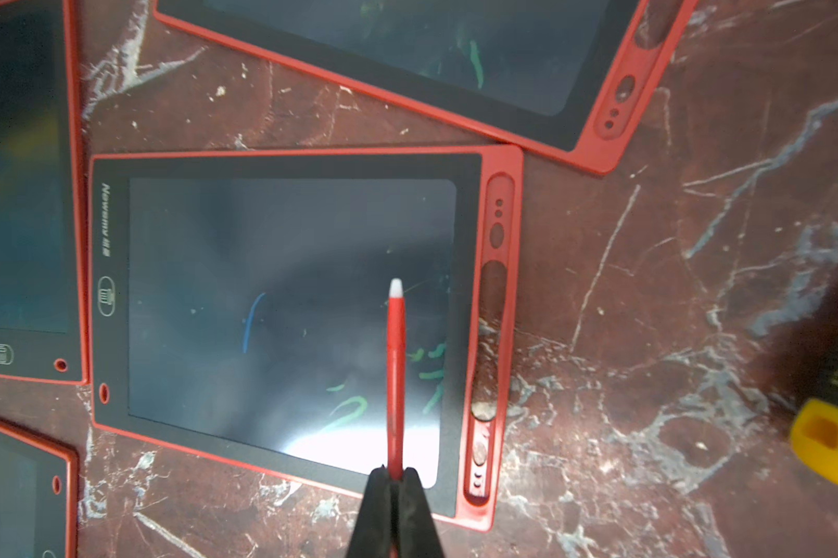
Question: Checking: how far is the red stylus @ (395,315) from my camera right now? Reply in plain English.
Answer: About 8.4 cm.

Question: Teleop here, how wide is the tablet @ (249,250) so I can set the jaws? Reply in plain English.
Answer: The tablet @ (249,250): about 14.3 cm.

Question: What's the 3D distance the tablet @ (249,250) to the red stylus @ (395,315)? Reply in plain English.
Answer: Looks like 11.1 cm.

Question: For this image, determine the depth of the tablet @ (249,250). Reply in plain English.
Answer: Close to 16.8 cm.

